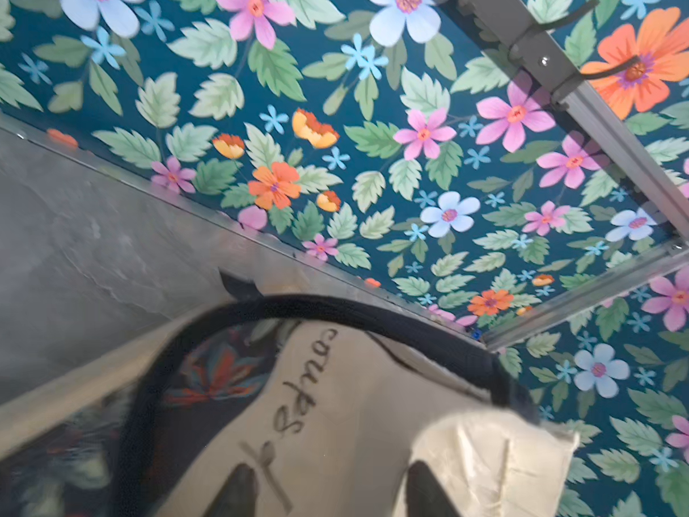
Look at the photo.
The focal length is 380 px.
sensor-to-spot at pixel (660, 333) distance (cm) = 61
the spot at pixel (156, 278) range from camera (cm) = 44
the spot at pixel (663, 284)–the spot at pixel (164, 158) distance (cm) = 79
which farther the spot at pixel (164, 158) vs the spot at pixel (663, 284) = spot at pixel (663, 284)
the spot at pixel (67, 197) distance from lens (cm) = 42
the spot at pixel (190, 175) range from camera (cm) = 51
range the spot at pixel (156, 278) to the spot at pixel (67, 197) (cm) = 13
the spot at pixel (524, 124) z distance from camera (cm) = 48
